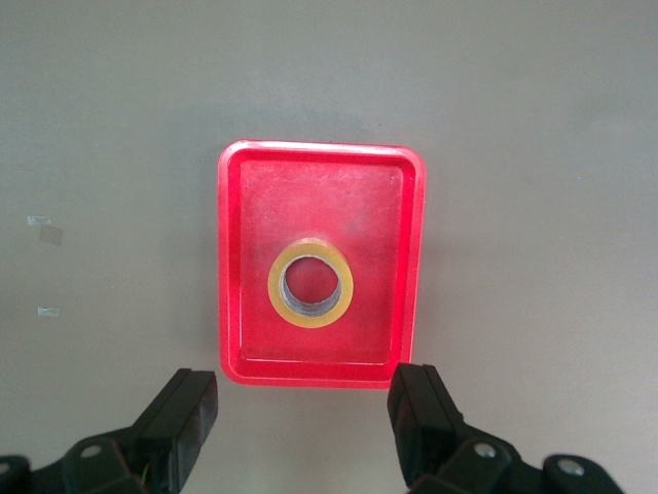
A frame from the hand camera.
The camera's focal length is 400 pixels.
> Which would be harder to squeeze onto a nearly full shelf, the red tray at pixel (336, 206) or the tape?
the red tray
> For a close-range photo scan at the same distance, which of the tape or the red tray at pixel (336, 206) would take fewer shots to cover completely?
the tape
